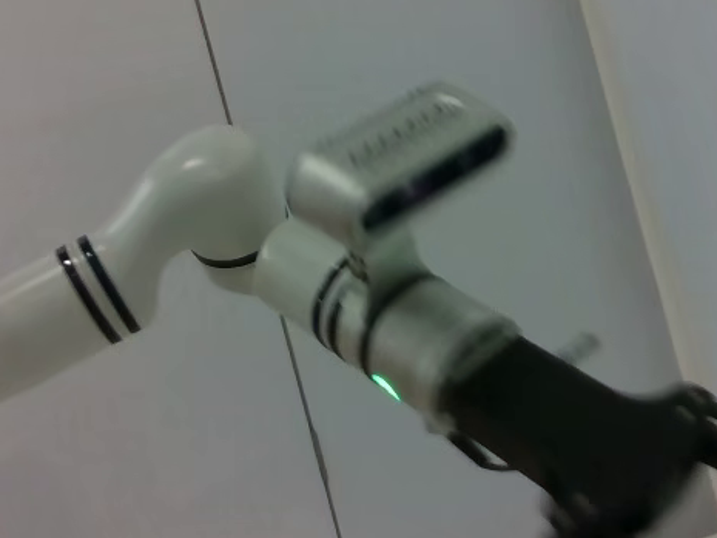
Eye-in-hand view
Measure how far point (97, 122) and point (258, 335) are from each other. Answer in metres. Reply in plain English. It comes to 0.219 m.
Depth check: which is nearer the camera, point (255, 529) or point (173, 202)? Reply in plain English. I'd say point (173, 202).
Please report the distance between the lens and point (258, 335). Answer in metres. Reply in plain English. It's 0.806 m away.
what is distance between point (173, 202) and point (696, 130)
Answer in metres. Reply in plain English. 0.504 m or so.
How far back from the lens is point (696, 130)? Answer in metres. Reply in plain English. Close to 0.802 m.
distance camera point (235, 22)
Answer in metres. Reply in plain English. I'd estimate 0.815 m.
